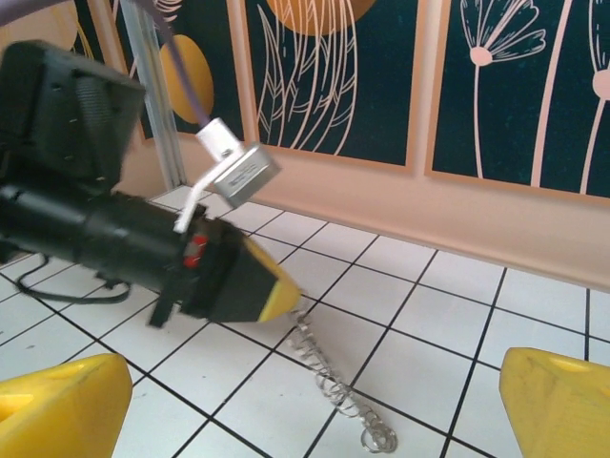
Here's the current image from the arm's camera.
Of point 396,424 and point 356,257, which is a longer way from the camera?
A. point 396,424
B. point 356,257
B. point 356,257
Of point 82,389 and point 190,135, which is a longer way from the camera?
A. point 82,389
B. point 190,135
B. point 190,135
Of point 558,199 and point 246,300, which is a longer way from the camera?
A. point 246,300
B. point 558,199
B. point 558,199
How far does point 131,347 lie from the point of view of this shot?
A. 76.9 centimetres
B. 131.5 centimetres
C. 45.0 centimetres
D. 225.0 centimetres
C. 45.0 centimetres
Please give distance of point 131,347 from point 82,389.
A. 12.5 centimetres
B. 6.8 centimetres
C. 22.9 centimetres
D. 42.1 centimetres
D. 42.1 centimetres
